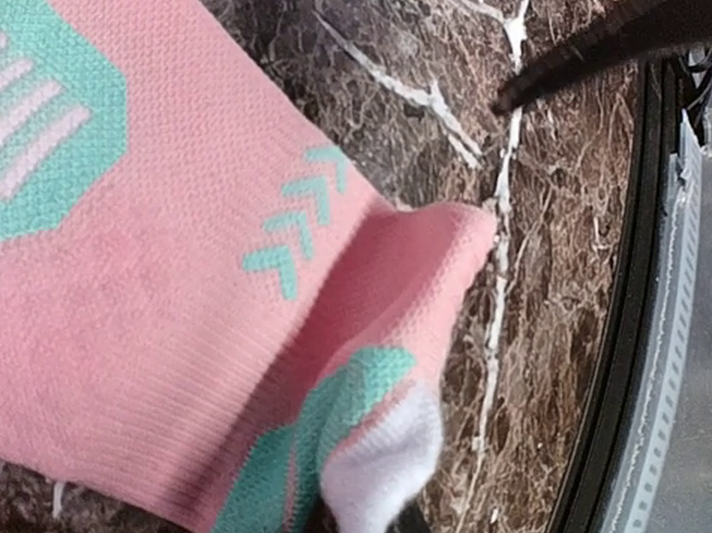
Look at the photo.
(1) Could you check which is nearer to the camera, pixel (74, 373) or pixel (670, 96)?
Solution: Pixel (74, 373).
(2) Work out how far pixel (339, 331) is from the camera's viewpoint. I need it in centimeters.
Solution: 10.6 cm.
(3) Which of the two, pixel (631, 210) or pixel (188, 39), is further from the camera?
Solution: Pixel (631, 210).
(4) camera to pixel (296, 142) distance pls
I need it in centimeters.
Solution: 10.7 cm.
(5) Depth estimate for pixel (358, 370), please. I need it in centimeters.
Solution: 9.4 cm.
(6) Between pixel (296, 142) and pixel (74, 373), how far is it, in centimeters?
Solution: 6.4 cm.
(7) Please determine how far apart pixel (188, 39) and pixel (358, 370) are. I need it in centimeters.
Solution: 7.2 cm.
